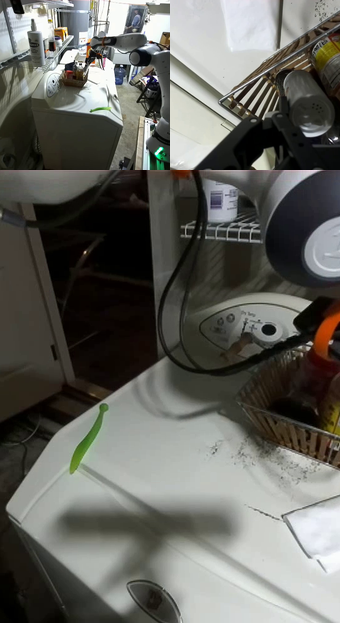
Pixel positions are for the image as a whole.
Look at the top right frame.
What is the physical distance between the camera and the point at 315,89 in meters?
0.149

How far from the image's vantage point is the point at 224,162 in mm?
85

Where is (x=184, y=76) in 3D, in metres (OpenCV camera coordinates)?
(-0.122, -0.015, 0.323)

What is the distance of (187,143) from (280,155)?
0.421 metres

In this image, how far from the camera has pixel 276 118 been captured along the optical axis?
0.122 metres

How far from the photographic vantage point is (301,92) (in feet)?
0.482

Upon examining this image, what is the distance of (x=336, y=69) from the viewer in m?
0.199

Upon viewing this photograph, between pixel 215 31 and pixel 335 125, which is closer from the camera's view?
pixel 335 125

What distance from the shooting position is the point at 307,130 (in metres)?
0.143

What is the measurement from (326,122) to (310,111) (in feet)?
0.055

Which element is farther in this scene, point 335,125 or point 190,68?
point 190,68

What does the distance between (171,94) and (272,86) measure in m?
0.188

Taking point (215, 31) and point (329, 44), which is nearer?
point (329, 44)

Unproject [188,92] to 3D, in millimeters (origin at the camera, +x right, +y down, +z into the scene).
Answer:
(-125, 14, 347)

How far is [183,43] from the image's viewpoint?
0.290 m

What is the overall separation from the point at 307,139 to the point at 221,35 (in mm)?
231

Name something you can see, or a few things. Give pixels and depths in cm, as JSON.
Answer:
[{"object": "grey-capped container", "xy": [307, 104], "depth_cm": 14.1}]

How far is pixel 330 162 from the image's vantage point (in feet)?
0.260
